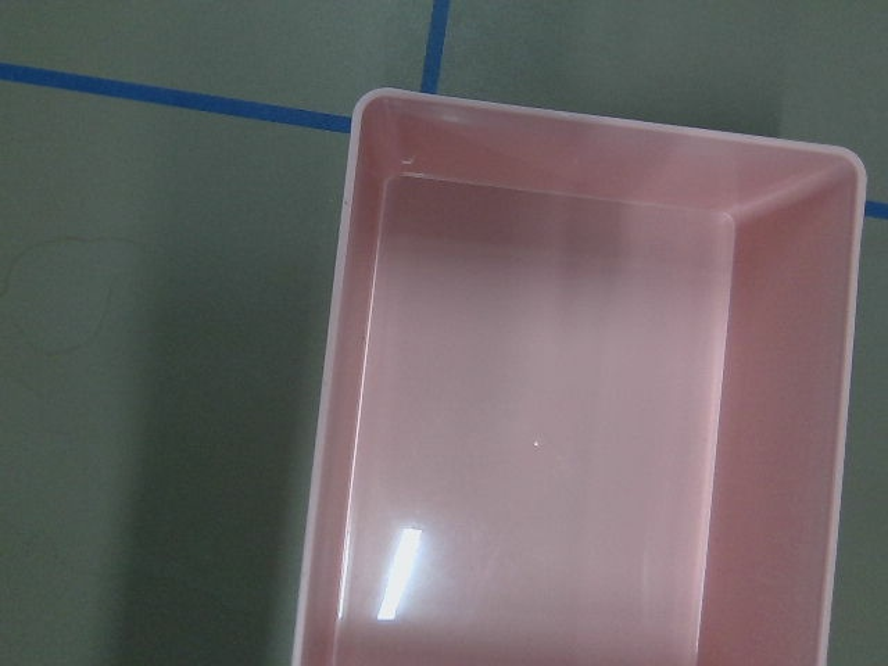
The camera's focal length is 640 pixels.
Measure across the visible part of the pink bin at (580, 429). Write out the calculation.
Real size ≈ 24.3 cm
Edges: (325, 375), (846, 422)
Size in pixels = √((846 − 325)² + (422 − 375)²) = 523 px
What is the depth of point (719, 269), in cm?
40.0
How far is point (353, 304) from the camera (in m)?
0.324
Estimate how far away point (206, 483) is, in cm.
38.0
